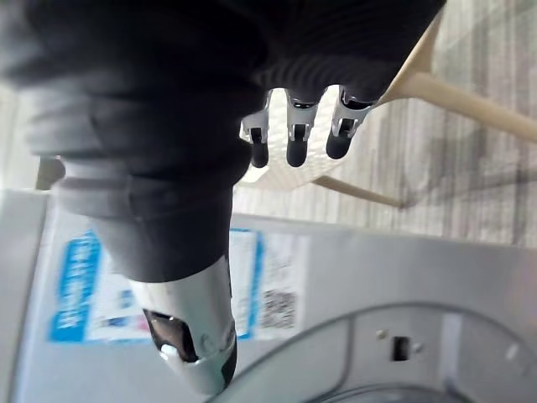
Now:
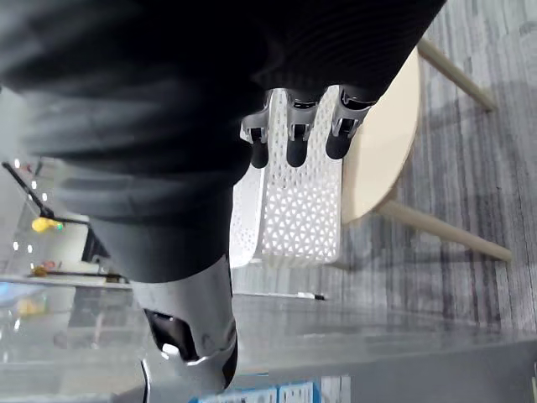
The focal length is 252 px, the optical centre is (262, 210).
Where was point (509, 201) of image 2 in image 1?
out of view
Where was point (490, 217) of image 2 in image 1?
out of view
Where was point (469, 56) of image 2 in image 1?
out of view
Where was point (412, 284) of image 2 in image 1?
[476, 214]
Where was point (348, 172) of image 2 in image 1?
hidden
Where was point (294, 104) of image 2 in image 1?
on the gripper
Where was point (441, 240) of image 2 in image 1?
[519, 156]
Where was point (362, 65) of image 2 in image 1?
on the gripper
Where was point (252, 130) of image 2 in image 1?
on the gripper
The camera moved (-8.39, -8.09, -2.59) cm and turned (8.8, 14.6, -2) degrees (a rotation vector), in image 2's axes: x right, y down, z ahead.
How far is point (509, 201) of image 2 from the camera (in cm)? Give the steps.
Match in image 1: out of view, so can't triangulate
Estimated depth ≈ 53.2 cm
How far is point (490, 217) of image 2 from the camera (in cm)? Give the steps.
Match in image 1: out of view, so can't triangulate
Estimated depth ≈ 55.6 cm
